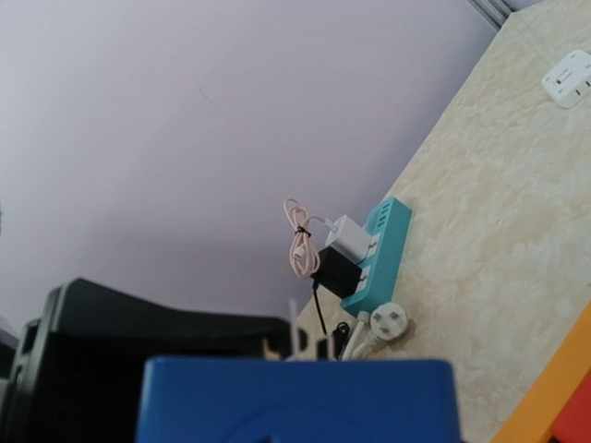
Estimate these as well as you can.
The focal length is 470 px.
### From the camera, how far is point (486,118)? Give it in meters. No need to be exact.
0.55

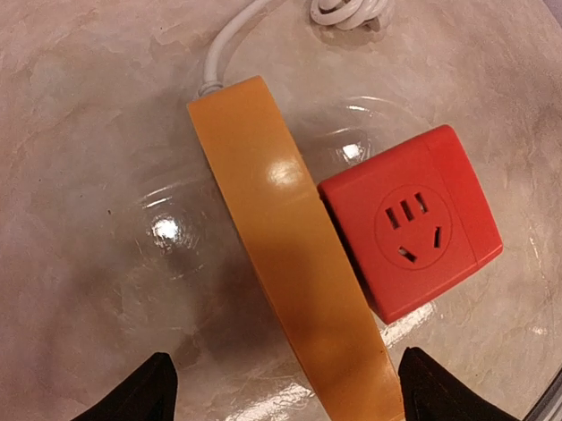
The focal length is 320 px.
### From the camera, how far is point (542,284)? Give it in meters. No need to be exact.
0.20

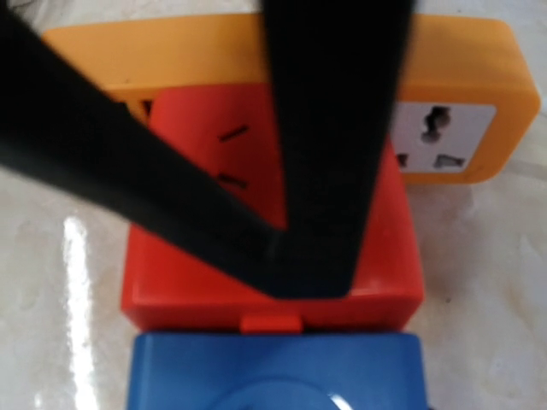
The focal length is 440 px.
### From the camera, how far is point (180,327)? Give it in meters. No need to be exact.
0.08

